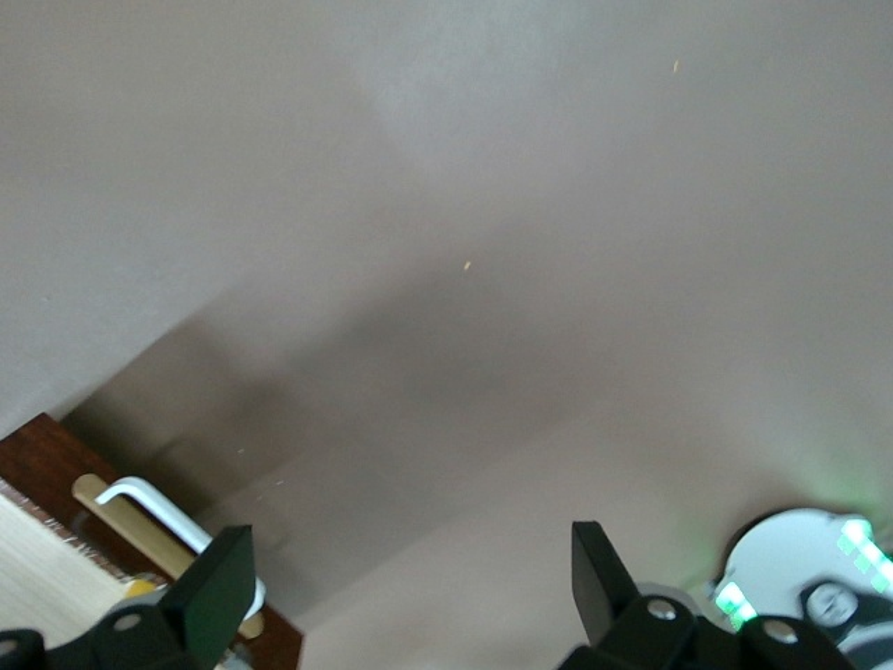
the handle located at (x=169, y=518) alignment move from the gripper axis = 21.8 cm left; 12.1 cm down
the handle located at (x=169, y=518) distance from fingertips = 36.6 cm
